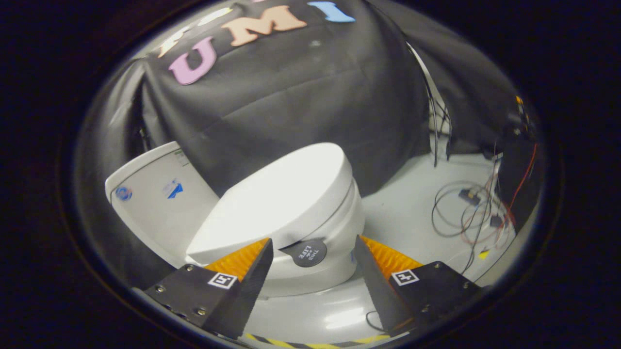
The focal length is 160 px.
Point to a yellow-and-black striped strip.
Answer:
(311, 342)

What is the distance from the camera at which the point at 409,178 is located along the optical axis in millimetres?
841

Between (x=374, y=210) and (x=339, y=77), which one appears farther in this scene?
(x=374, y=210)

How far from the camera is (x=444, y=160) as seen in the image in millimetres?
827

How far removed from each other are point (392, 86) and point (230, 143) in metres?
0.832

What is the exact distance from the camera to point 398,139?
0.723 m

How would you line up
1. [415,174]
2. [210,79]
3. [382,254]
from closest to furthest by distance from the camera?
[382,254] → [210,79] → [415,174]

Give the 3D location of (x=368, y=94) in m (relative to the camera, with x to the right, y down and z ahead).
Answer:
(0.238, -0.438, 0.578)

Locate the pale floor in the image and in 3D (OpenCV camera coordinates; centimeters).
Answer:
(412, 208), at (47.2, 15.2, 65.8)

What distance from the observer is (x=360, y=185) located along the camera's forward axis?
826mm

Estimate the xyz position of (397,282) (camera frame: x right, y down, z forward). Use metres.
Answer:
(0.046, 0.065, 0.062)

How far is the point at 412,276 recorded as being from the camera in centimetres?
6.4

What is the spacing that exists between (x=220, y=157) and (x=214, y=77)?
0.483m

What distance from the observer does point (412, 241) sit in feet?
1.699

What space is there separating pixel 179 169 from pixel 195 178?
0.262ft

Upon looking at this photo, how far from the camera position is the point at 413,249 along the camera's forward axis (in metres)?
0.483

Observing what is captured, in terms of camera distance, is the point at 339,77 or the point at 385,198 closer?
the point at 339,77

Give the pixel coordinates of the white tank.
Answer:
(160, 203)

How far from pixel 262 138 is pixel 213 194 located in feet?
1.138

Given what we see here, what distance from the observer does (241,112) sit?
1.951 feet
